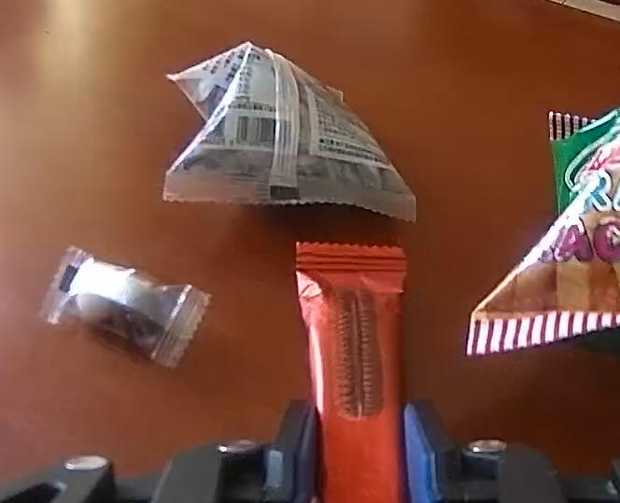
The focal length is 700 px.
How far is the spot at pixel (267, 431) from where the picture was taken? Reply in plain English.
The spot at pixel (267, 431) sits about 18 centimeters away.

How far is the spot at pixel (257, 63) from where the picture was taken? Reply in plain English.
The spot at pixel (257, 63) sits about 25 centimeters away.

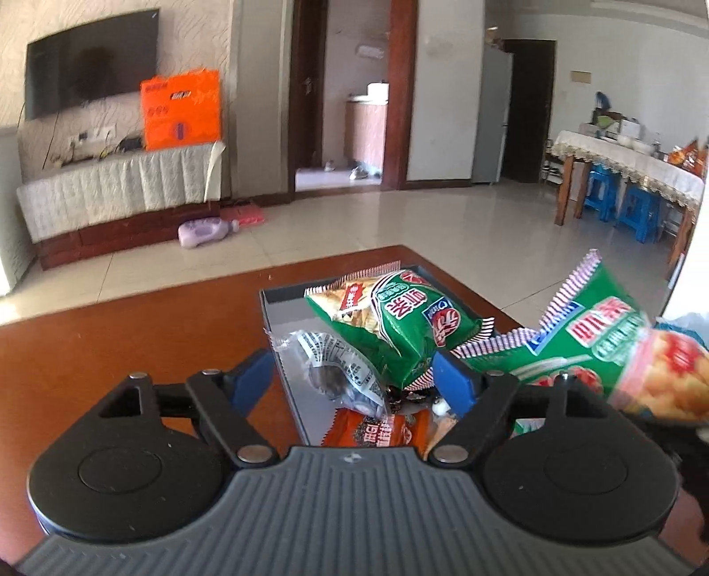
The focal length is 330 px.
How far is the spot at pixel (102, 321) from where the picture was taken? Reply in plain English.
The spot at pixel (102, 321) sits about 29 centimeters away.

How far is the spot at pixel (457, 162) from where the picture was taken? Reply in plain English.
The spot at pixel (457, 162) sits about 287 centimeters away.

